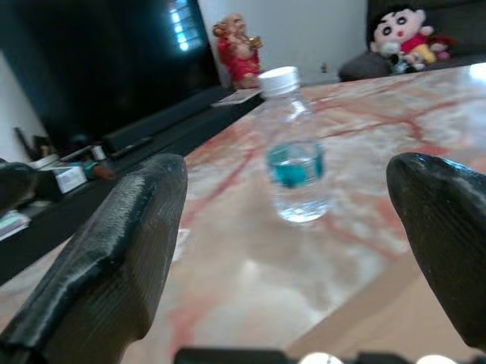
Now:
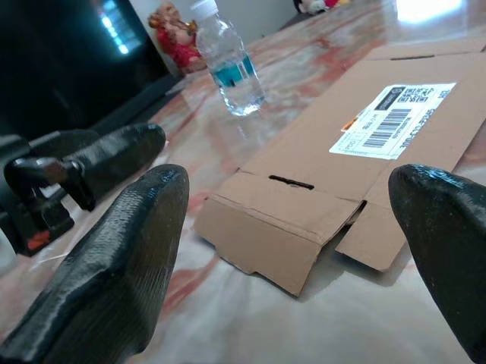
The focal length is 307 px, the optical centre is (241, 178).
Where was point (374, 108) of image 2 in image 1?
out of view
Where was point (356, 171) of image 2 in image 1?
out of view
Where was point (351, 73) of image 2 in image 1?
hidden
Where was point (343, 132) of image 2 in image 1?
out of view
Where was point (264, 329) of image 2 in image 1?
out of view
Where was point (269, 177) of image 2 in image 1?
out of view
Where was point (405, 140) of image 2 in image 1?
out of view
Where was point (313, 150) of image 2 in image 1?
out of view
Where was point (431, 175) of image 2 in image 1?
on the gripper
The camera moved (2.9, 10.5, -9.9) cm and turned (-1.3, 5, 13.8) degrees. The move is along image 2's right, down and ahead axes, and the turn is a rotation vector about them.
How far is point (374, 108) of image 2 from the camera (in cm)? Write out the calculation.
Same point in image 1: out of view, so can't triangulate
Estimated depth: about 24.4 cm
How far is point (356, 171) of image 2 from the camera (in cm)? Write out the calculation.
Same point in image 1: out of view, so can't triangulate
Estimated depth: about 19.2 cm
